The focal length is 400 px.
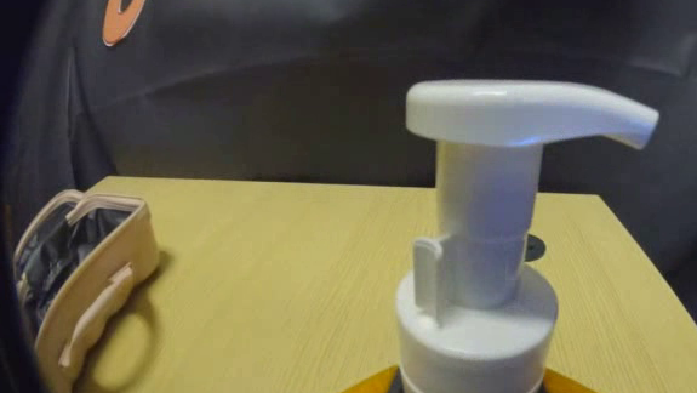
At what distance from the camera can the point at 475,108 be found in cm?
6.9

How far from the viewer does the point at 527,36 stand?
17.96 inches

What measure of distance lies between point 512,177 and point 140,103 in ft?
2.71

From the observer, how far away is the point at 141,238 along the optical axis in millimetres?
397

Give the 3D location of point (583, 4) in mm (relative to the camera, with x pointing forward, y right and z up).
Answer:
(409, 287, 306)

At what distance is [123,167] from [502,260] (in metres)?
0.91

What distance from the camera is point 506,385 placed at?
0.09 meters

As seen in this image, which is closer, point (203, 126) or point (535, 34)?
point (535, 34)

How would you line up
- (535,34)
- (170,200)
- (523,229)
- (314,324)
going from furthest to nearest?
(170,200) > (535,34) > (314,324) > (523,229)

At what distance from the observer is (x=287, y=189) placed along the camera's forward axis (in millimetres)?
613

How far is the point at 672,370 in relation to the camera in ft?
0.62

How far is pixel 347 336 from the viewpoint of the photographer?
0.30 metres

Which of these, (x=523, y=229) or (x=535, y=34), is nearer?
(x=523, y=229)

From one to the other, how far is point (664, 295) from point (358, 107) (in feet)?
1.58

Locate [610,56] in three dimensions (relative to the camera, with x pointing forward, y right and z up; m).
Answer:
(0.429, 0.338, 0.232)

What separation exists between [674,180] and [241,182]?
0.71 meters

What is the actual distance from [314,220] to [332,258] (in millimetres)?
103

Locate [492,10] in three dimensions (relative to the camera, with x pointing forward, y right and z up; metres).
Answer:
(0.453, 0.171, 0.287)

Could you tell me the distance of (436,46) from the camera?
0.50m

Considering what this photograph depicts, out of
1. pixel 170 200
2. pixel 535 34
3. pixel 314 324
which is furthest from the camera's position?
pixel 170 200

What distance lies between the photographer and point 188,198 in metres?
0.64

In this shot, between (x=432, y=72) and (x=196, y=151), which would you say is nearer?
(x=432, y=72)

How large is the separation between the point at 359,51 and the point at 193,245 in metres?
0.37
